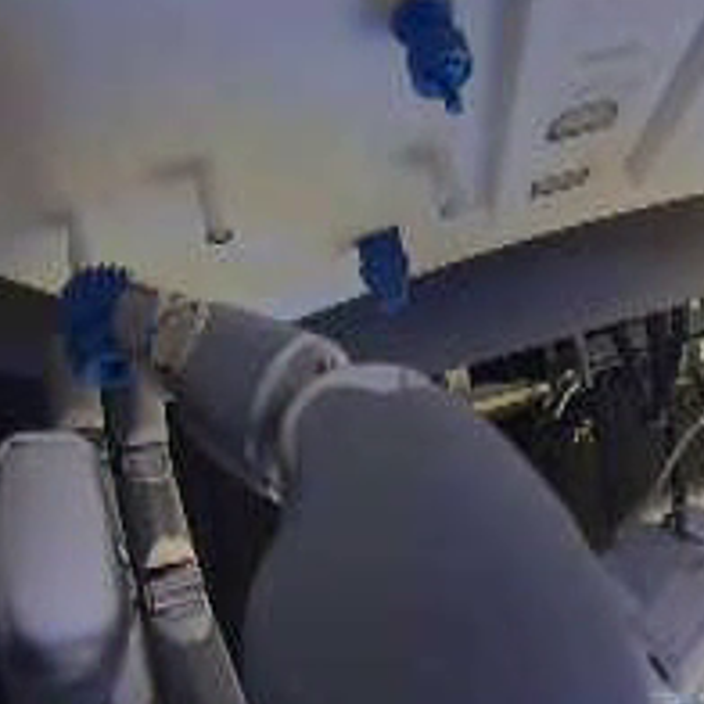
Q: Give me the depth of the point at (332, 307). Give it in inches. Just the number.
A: 11.7
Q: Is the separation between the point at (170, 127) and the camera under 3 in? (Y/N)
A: N
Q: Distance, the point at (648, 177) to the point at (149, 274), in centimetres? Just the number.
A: 21.9
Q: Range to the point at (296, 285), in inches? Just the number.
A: 9.4
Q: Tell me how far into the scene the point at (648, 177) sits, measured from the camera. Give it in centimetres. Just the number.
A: 20.3
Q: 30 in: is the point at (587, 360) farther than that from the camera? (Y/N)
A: Y
